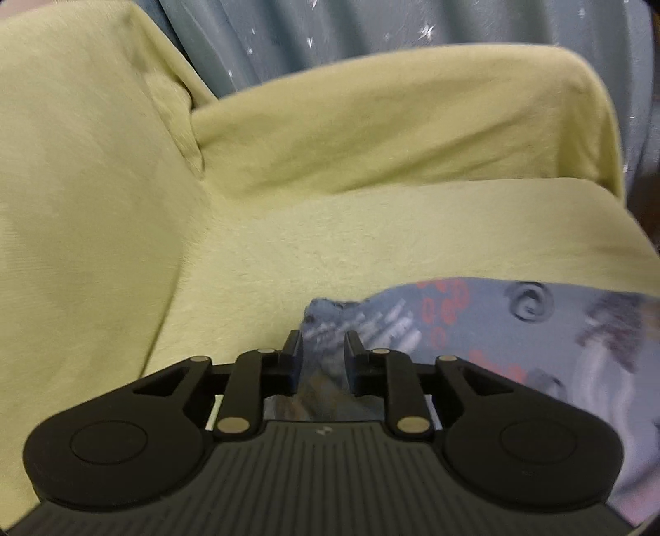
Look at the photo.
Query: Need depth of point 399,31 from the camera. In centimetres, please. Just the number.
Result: 40.7
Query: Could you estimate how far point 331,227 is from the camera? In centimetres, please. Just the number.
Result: 35.2
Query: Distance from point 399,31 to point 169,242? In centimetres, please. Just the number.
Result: 50.2
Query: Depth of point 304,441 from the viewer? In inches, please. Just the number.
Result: 2.1
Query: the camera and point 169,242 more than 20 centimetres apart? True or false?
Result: True
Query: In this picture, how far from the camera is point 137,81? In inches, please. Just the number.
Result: 12.0
